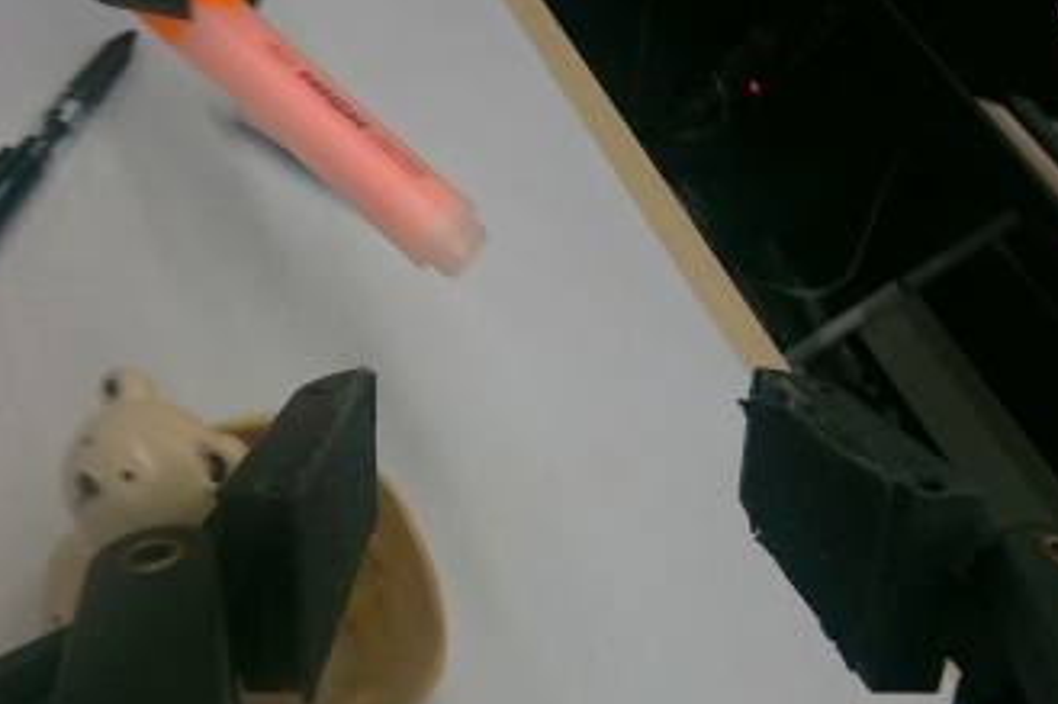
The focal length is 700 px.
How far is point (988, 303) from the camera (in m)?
1.327
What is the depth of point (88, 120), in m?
0.266
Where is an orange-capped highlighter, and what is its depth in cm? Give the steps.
Position in the image: (284, 91)
Endpoints: (274, 137), (325, 75)
Size in pixels = √((325 - 274)² + (137 - 75)²) = 80 px
Real size ≈ 1.9 cm
Depth = focal length × real size / size in pixels = 700 × 1.9 / 80 = 16.6 cm
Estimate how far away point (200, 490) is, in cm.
11.6
